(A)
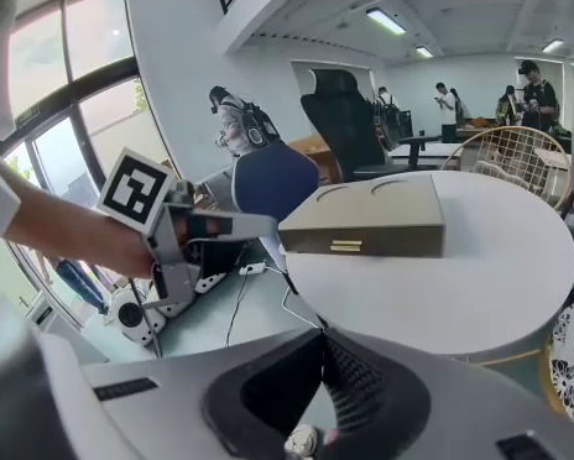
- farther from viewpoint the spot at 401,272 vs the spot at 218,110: the spot at 218,110
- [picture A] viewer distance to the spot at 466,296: 12.0cm
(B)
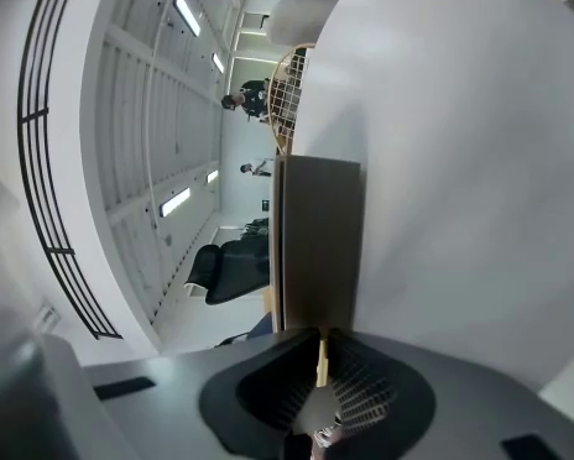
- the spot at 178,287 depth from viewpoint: 347.5cm
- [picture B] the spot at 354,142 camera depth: 11.5cm
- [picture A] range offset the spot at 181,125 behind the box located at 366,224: 197.4cm
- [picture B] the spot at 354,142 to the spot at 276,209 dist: 7.0cm
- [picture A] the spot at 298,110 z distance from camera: 307.1cm
